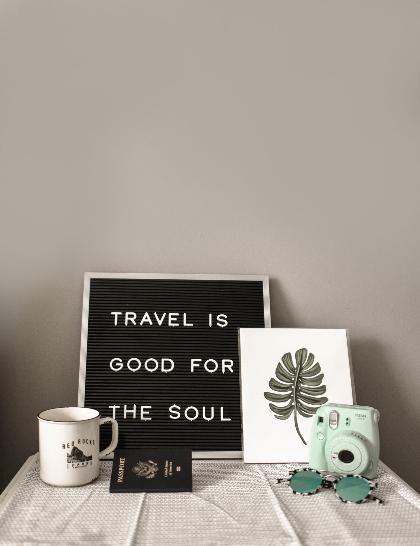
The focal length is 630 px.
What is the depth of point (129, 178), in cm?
112.9
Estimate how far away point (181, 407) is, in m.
1.056
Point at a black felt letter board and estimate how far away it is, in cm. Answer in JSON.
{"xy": [164, 357], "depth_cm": 107.4}
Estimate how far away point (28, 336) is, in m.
1.101
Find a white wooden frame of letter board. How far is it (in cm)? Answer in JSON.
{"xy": [166, 278], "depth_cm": 110.7}
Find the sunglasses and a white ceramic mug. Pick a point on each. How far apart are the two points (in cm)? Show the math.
Sunglasses: pixel (340, 485), depth ≈ 89.5 cm
White ceramic mug: pixel (71, 445), depth ≈ 89.8 cm
Offset across the image ≈ 38.5 cm
Depth offset = 89.8 - 89.5 = 0.3 cm
Straight-line distance = sqrt(offset across the image^2 + depth offset^2) = sqrt(38.5^2 + 0.3^2) = 38.5 cm
